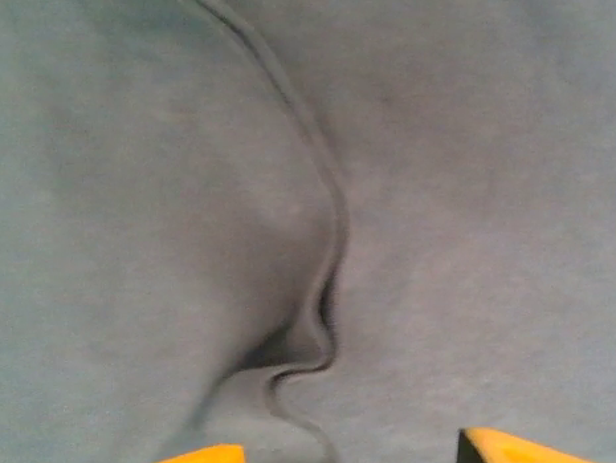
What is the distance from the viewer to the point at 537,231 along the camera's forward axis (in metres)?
0.139

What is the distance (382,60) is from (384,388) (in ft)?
0.291

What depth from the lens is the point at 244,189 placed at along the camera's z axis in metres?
0.134

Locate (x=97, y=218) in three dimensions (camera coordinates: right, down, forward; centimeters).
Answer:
(-5.2, -0.3, 13.4)

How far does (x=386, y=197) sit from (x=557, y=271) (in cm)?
5.4

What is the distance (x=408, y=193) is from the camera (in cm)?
13.6

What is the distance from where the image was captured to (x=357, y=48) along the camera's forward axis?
0.128 meters

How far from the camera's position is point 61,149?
13.0cm

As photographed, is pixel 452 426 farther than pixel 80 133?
Yes

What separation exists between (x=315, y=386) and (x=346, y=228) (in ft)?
0.152

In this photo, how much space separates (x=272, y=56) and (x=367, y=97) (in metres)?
0.025

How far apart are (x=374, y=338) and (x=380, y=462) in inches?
1.60

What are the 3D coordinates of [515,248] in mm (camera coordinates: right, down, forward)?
(57, 5, 140)

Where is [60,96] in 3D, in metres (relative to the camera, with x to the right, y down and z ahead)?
(-0.058, -0.031, 0.127)

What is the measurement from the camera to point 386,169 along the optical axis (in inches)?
5.28

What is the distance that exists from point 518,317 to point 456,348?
2.0cm

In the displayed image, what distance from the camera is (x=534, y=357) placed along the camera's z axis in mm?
147

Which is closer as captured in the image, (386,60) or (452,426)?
(386,60)

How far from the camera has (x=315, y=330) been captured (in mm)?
142

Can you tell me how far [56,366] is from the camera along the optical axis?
141mm
